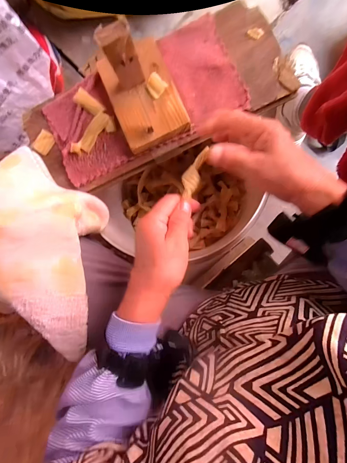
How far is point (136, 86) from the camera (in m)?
0.28
